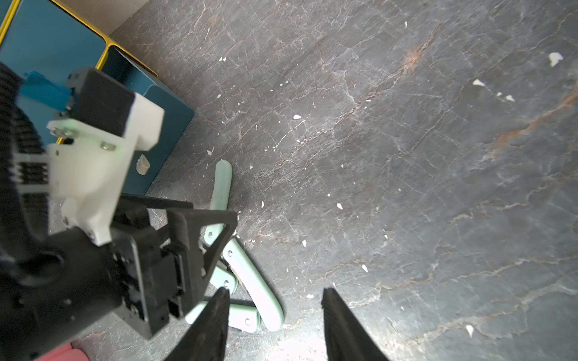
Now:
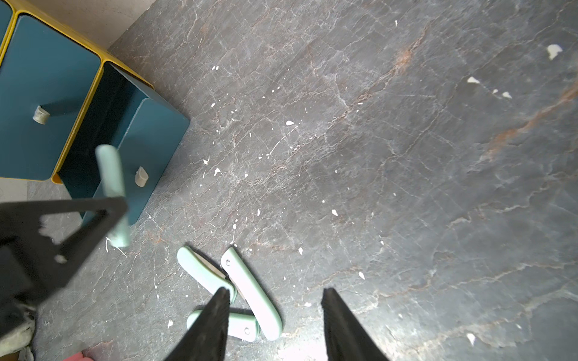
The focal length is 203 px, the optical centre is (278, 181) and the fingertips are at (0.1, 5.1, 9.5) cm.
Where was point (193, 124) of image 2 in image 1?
[197, 115]
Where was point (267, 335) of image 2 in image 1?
[268, 326]
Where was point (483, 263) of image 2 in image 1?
[483, 258]
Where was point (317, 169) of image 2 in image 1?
[323, 163]
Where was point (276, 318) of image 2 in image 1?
[277, 309]
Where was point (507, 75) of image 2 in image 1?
[511, 79]
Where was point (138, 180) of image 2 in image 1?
[139, 167]
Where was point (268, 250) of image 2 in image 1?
[271, 242]
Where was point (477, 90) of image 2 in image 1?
[481, 92]
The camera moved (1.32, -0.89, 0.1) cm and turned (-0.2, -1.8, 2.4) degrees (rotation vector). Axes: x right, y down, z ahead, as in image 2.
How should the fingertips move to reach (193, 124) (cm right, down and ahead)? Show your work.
In image 1: (197, 115)
Lens distortion: small
Without the rotation = (197, 115) rotated by (0.2, 1.8, -2.4) degrees = (202, 118)
Parallax in x = 202 - 193 = 9 px, too small to triangulate
Depth by eye ≈ 29.6 cm
Right of the camera ≈ -12.4 cm
Down from the camera ≈ -7.7 cm
From the fingertips = (right, down, depth) - fingertips = (-12.4, -7.7, 29.6) - (0.1, 5.1, 9.5) = (-12.5, -12.8, 20.1) cm
Is that point where the fingertips would close? no
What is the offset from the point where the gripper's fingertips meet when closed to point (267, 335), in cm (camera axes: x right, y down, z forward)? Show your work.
In image 1: (268, 326)
Lens distortion: small
Without the rotation = (268, 326) rotated by (0.2, 1.8, -2.4) degrees = (280, 325)
Parallax in x = 280 - 267 = 13 px
Pixels from centre = 280 - 278 = 2 px
Depth = (focal length × move right - pixels from centre × move ahead) / parallax = (203 × 1.32 - 2 × 0.1) / 13 = (267.96 - 0.2) / 13 = 267.76 / 13 = 20.6 cm
Right of the camera ≈ -1.1 cm
Down from the camera ≈ 14.6 cm
From the fingertips = (right, down, depth) - fingertips = (-1.1, 14.6, 20.6) - (0.1, 5.1, 9.5) = (-1.2, 9.5, 11.1) cm
Is that point where the fingertips would close? no
